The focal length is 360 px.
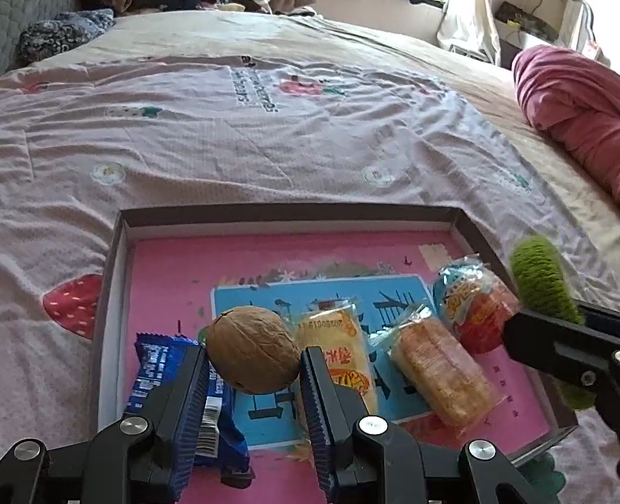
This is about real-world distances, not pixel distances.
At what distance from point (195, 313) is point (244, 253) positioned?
66 mm

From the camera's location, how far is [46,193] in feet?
0.910

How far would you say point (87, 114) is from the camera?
0.386 m

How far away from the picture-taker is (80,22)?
0.727 metres

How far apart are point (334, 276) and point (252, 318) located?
16.9 centimetres

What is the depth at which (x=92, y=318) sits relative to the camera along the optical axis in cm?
21.4

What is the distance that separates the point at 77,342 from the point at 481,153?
559mm

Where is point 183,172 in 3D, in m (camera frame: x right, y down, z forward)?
(-0.120, -0.078, 0.328)

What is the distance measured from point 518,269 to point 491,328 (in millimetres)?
115

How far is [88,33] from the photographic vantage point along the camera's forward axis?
2.469ft

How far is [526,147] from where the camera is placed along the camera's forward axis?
0.627m

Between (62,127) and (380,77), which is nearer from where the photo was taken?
(62,127)

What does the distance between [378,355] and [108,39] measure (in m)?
1.041

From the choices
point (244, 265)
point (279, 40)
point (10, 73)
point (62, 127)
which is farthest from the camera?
point (279, 40)

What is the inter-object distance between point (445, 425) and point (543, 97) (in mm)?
793

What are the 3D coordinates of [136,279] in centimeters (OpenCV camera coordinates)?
(-12.3, 1.9, 23.8)

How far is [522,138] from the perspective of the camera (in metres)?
0.660

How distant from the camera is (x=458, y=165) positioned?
428 millimetres

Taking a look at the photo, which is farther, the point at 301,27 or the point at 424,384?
the point at 301,27

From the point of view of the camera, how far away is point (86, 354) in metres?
0.195

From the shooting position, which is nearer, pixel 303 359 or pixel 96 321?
pixel 303 359

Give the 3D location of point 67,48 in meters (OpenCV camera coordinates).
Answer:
(-0.616, -0.556, 0.691)

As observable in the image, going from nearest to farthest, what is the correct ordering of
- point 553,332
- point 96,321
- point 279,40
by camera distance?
1. point 553,332
2. point 96,321
3. point 279,40
